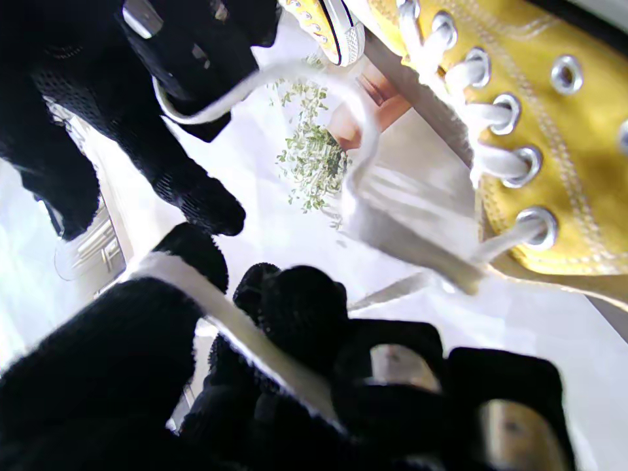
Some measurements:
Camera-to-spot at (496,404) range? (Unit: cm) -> about 6.4 cm
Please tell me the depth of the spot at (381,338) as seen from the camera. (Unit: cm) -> about 7.3 cm
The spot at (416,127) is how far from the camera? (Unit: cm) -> about 48.1 cm
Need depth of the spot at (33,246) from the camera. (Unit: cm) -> about 76.8 cm
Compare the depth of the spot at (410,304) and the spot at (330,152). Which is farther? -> the spot at (330,152)
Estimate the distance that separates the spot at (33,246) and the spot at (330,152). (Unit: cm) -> about 70.3 cm
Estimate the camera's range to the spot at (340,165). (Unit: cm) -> about 52.1 cm
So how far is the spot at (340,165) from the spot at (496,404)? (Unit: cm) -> about 47.5 cm
